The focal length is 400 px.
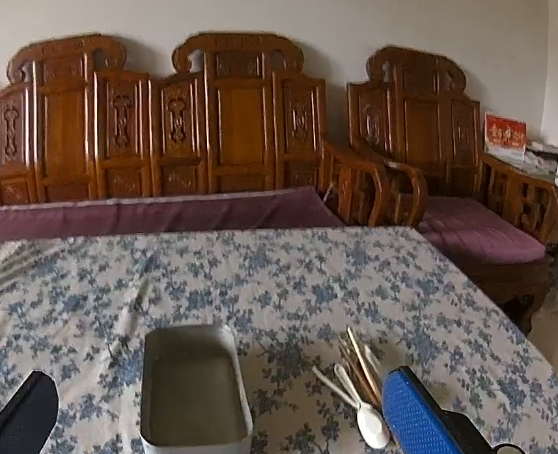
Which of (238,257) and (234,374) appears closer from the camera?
(234,374)

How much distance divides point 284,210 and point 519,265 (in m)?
0.883

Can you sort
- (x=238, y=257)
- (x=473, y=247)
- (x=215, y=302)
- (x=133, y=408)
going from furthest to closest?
1. (x=473, y=247)
2. (x=238, y=257)
3. (x=215, y=302)
4. (x=133, y=408)

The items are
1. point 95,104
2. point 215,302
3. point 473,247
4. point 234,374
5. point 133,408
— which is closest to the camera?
point 133,408

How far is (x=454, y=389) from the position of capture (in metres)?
0.517

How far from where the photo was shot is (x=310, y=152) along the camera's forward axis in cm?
161.1

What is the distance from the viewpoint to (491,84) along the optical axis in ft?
5.752

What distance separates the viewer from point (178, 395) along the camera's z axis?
475 mm

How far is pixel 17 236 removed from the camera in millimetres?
1120

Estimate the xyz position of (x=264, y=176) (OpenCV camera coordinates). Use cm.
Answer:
(-5.7, -20.0, 159.1)

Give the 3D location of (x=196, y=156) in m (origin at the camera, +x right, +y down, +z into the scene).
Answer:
(-0.316, -0.277, 1.521)

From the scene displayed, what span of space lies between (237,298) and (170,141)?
3.213 feet

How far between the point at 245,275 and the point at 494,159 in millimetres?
1470

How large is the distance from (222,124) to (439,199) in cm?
95.8

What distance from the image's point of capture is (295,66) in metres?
1.532

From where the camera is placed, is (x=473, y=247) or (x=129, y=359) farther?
(x=473, y=247)

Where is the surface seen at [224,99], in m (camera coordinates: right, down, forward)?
(-0.203, -0.503, 1.508)

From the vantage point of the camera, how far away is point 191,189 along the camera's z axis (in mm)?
1544

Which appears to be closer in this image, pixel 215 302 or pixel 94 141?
pixel 215 302

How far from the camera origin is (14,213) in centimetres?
129.6

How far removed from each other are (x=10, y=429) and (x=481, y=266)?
135.1 centimetres

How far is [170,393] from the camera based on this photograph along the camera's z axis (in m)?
0.478

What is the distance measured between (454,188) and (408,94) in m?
0.473
